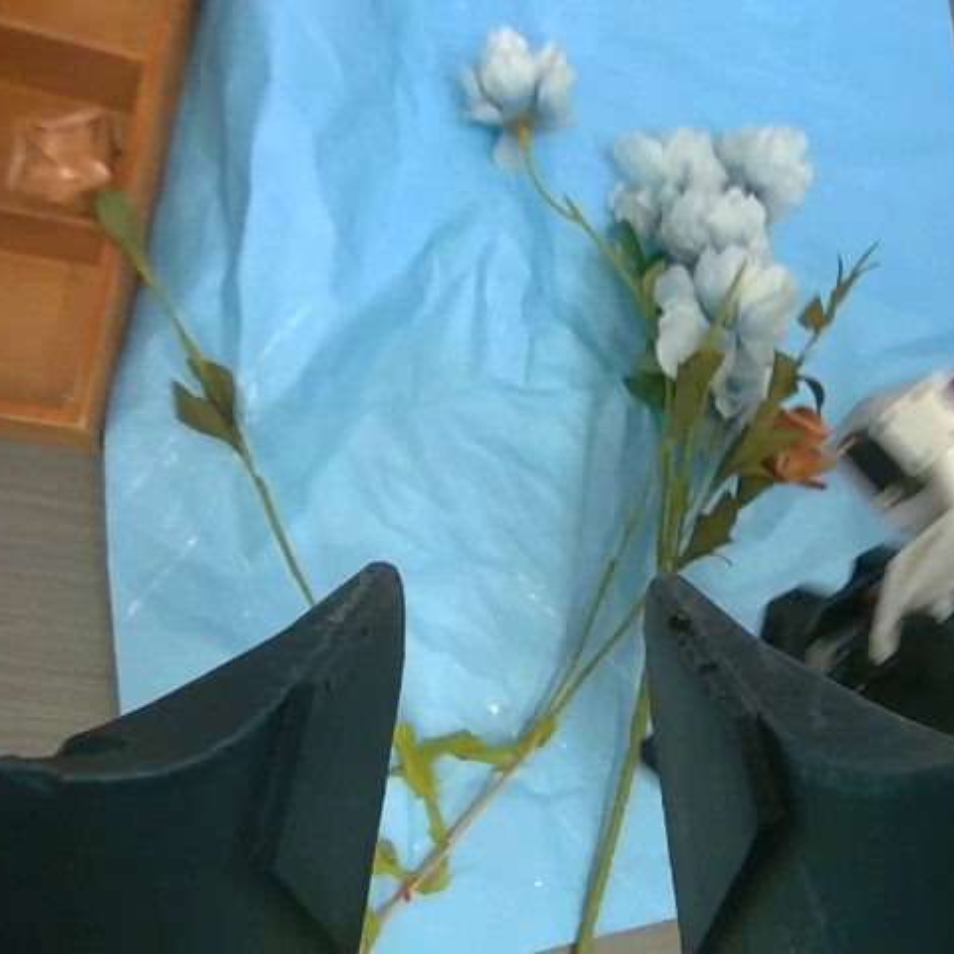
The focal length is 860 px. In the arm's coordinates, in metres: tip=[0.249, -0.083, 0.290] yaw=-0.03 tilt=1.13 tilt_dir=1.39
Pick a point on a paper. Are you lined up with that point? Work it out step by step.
Paper: at (378, 277)
Where the gripper would land if it went straight down: (359, 649)
Gap right in the image ~ -0.002 m
Gap up in the image ~ 0.170 m
Image right, in the arm's axes = (cos(yaw), sin(yaw)) = (cos(-0.03), sin(-0.03)) = (1.000, -0.030)
Image up, in the arm's axes = (-sin(yaw), cos(yaw)) = (0.030, 1.000)
Move = gap right * image right + gap up * image up = -0.002 * (1.000, -0.030) + 0.170 * (0.030, 1.000) = (0.003, 0.170) m
Goal = tip + move = (0.249, -0.083) + (0.003, 0.170) = (0.252, 0.087) m
Distance to move = sqrt(0.003**2 + 0.170**2) = 0.170 m
Lined up (within 0.02 m)? 0.170 >= 0.02, so no
